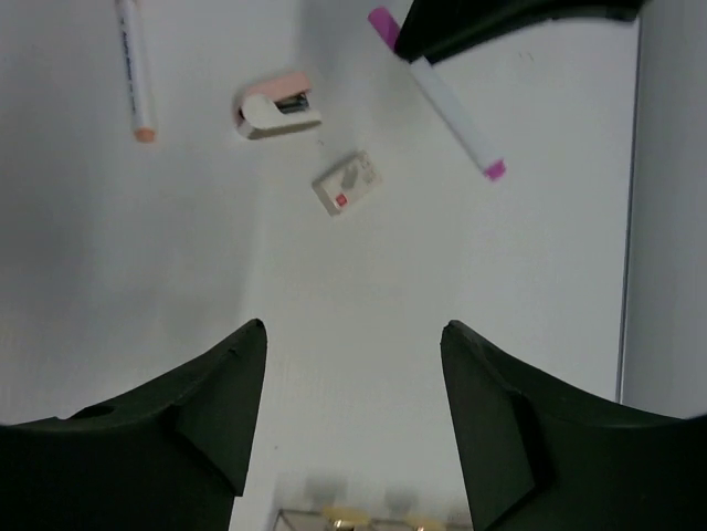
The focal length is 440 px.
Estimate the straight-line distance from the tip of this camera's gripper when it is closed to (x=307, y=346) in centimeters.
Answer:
21.0

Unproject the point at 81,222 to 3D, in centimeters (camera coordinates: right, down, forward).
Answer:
(-18.1, -3.1, 27.7)

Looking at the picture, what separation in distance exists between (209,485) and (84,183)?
0.26m

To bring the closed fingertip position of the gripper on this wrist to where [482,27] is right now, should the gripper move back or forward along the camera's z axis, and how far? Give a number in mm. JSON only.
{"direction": "forward", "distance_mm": 78}

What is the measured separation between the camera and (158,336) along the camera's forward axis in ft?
0.97

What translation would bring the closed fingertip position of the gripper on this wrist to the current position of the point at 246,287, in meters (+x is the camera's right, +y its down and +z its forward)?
(-0.084, -0.009, 0.180)

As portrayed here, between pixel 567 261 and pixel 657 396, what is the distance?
24.3 centimetres

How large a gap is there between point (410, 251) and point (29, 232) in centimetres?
28.7

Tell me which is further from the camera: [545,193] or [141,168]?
[545,193]

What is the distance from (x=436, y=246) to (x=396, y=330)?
0.09 meters

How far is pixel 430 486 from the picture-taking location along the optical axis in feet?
1.33

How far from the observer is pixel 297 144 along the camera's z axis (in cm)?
35.4

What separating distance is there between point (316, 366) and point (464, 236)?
7.84 inches

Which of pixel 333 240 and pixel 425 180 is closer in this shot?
pixel 333 240

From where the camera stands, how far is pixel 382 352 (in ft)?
1.27

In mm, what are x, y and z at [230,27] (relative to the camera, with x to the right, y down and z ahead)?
(-101, -187, 330)

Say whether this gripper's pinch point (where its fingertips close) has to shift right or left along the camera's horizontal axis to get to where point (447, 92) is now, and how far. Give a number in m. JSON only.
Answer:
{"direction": "right", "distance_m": 0.051}

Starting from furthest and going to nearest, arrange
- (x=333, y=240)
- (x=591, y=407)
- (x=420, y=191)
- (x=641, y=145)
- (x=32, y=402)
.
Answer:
(x=641, y=145), (x=420, y=191), (x=333, y=240), (x=32, y=402), (x=591, y=407)

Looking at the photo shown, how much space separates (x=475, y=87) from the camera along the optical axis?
455mm

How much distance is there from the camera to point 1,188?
0.26m

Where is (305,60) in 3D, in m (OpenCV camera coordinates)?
(-0.047, -0.175, 0.360)

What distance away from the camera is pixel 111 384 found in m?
0.28

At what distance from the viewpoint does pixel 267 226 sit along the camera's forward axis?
1.112 feet

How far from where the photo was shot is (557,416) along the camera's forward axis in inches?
2.73

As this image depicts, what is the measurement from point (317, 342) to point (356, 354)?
3.8 cm

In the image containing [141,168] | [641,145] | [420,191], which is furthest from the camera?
[641,145]

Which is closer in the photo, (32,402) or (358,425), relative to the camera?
(32,402)
